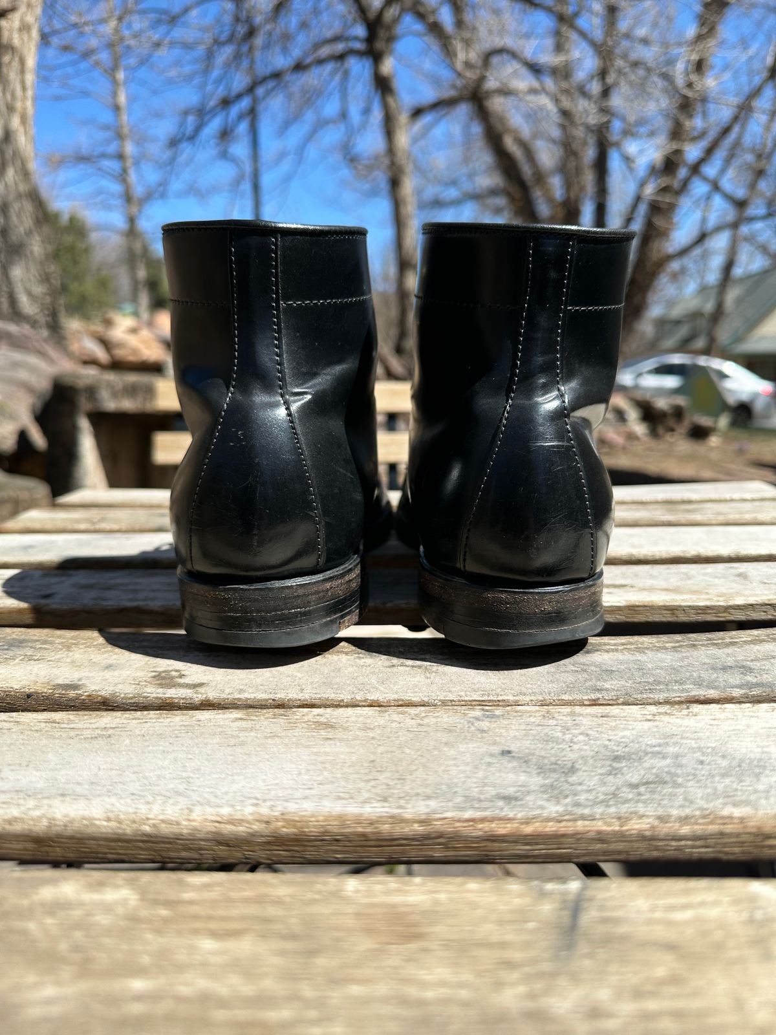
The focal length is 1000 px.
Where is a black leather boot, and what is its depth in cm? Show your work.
Position in the image: (272, 429)
Edge pixels: (269, 224), (279, 646)
Size in the image = √((279 - 269)² + (646 - 224)²) = 422 px
Actual size ≈ 16.4 cm
Distance = focal length · actual size / size in the image = 1000 · 16.4 / 422 = 38.9 cm
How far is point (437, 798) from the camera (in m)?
0.32
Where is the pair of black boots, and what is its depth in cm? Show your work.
Position in the image: (321, 427)
Edge pixels: (193, 440), (603, 415)
Size in the image = √((603 - 193)² + (440 - 415)²) = 411 px
Actual size ≈ 15.9 cm
Distance = focal length · actual size / size in the image = 1000 · 15.9 / 411 = 38.7 cm
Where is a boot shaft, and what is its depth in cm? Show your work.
Position in the image: (513, 398)
Edge pixels: (507, 577), (522, 227)
Size in the image = √((522 - 507)² + (577 - 227)²) = 350 px
Actual size ≈ 13.7 cm
Distance = focal length · actual size / size in the image = 1000 · 13.7 / 350 = 39.1 cm
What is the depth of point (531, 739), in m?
0.35
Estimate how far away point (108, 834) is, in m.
0.31
